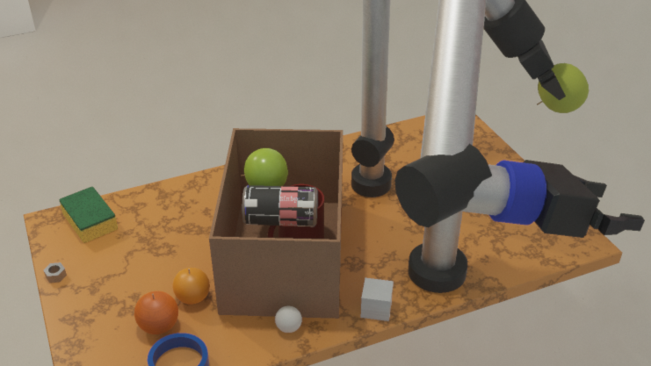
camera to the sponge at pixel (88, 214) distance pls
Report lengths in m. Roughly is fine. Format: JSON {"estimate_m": 1.5}
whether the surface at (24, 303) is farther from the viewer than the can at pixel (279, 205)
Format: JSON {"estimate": true}
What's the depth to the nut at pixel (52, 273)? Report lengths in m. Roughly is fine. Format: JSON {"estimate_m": 1.4}
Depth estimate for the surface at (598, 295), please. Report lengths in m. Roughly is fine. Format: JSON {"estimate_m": 2.4}
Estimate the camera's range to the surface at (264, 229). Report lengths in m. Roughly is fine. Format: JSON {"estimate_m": 1.5}
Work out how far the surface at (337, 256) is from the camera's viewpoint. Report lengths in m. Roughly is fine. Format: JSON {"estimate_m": 1.2}
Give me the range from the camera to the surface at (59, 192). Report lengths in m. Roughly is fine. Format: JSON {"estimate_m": 2.8}
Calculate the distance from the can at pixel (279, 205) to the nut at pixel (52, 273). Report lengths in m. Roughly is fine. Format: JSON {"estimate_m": 0.4}
